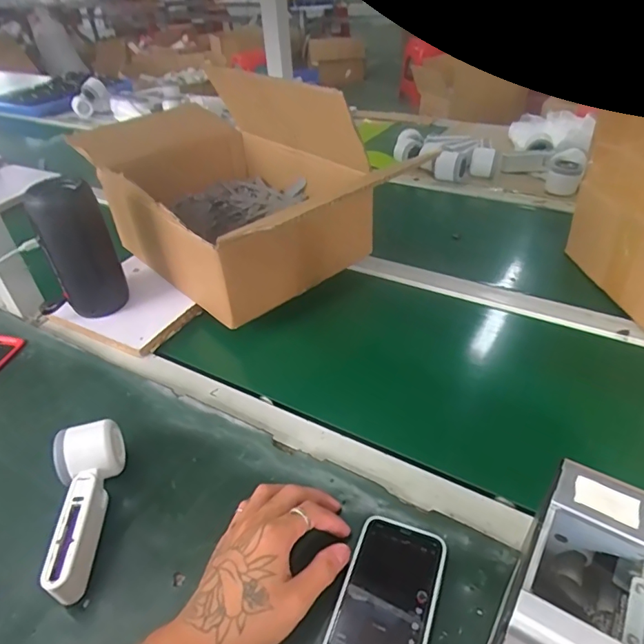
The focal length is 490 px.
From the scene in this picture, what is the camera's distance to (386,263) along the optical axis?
77.5cm

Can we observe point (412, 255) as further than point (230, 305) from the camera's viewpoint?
Yes

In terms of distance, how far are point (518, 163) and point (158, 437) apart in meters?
0.93

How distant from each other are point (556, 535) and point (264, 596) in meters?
0.21

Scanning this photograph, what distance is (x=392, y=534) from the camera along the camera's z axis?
0.44 meters

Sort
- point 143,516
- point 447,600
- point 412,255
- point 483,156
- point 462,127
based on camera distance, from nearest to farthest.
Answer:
point 447,600 < point 143,516 < point 412,255 < point 483,156 < point 462,127

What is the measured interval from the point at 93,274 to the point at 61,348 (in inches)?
4.33

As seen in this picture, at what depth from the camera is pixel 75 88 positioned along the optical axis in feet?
6.13

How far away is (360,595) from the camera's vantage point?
1.320ft

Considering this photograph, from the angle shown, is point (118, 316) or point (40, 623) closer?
point (40, 623)

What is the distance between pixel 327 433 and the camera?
54.4 centimetres

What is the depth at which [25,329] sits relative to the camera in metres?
0.75

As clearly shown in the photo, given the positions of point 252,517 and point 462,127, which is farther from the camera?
point 462,127

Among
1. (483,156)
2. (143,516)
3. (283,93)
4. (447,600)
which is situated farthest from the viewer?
(483,156)

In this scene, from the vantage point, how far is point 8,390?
61.4 cm

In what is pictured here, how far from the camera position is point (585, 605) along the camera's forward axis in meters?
0.36

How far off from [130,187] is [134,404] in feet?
1.03

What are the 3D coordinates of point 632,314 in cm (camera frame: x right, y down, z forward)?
(41.2, -1.1, 65.3)

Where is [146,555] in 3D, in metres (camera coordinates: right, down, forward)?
(-0.160, 0.212, 0.448)

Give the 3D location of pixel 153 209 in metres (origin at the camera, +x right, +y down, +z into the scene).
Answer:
(-0.225, -0.151, 0.658)

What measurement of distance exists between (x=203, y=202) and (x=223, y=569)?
2.138 ft

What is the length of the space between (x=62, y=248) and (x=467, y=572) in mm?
606

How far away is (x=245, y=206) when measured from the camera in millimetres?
834
